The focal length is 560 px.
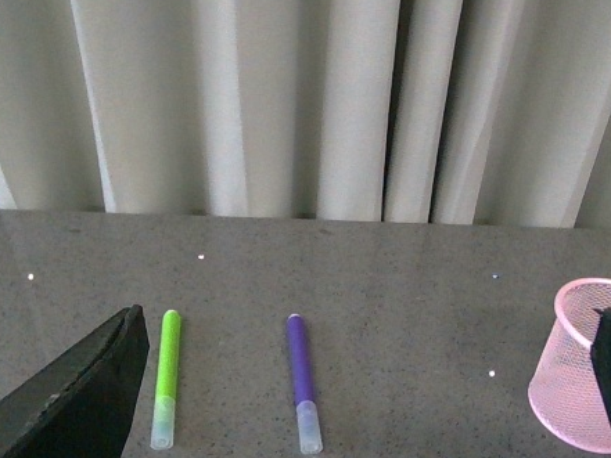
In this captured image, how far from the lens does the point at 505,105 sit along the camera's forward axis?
60.0 cm

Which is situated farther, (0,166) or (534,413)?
(0,166)

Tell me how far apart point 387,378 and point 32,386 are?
41.3 cm

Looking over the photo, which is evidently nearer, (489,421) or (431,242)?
(489,421)

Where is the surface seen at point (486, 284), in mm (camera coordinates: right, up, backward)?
(190, -58, -576)

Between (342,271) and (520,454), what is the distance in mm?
245

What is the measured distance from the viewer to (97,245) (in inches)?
23.87

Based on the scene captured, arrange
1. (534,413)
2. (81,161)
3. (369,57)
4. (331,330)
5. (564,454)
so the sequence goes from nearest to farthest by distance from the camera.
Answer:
(564,454), (534,413), (331,330), (369,57), (81,161)

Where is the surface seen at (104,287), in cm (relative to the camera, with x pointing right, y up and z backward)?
(-19.7, -5.7, -54.7)

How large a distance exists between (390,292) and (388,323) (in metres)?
0.047

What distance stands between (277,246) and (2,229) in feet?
1.026

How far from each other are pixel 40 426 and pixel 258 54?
0.524 metres

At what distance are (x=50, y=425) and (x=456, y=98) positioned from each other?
578 mm

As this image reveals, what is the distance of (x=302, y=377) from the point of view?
44.6 cm

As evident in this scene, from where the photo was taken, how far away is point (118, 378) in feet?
0.289

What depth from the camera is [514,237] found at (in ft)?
2.146

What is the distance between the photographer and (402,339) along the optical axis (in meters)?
0.501

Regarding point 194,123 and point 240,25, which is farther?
point 194,123

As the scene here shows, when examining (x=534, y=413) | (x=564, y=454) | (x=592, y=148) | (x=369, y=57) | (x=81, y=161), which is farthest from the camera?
(x=81, y=161)

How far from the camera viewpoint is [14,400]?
7.4 cm

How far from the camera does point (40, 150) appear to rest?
25.08 inches

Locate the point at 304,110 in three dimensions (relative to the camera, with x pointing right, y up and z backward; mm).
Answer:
(-1, 134, -620)

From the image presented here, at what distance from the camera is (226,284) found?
0.558 m
